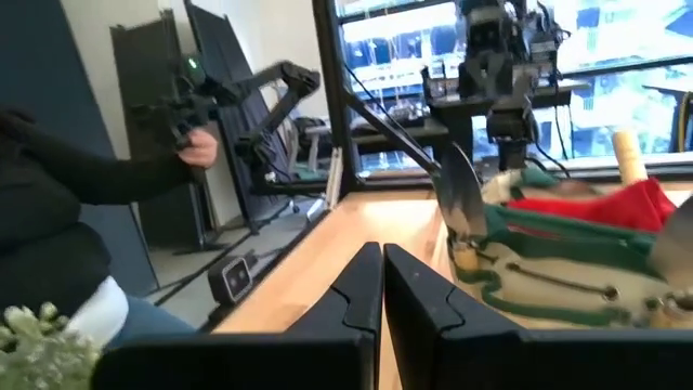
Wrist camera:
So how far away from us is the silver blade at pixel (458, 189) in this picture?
0.272m
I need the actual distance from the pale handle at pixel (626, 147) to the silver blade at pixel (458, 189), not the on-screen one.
0.157m
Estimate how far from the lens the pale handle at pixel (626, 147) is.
0.295m
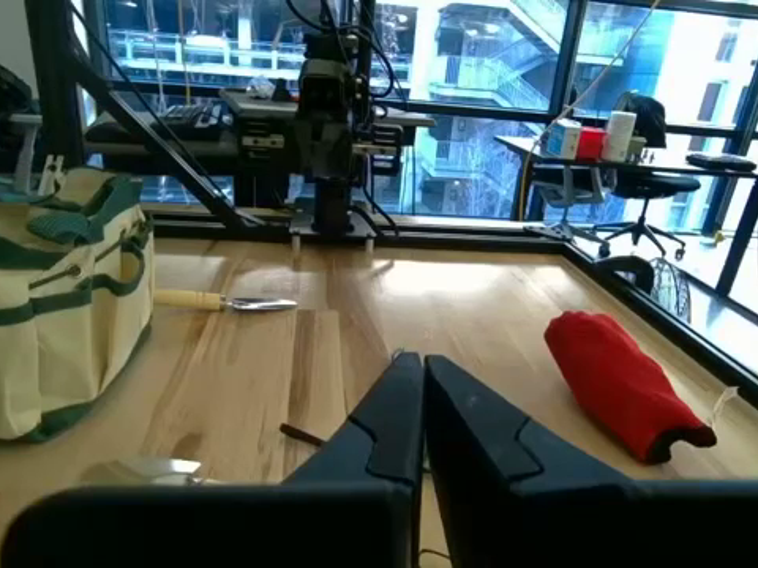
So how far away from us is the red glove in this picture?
0.391m
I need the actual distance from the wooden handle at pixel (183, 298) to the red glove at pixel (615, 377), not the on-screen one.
0.416m
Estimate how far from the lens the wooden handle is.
0.533m
